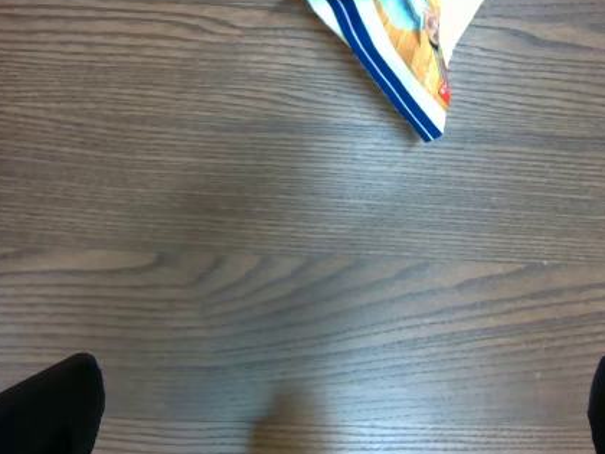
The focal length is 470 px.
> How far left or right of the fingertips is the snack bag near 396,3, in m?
right: 0.030
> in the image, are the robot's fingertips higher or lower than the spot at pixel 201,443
higher
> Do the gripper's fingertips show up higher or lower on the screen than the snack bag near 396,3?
lower
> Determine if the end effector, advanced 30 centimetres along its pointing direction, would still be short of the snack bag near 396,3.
no
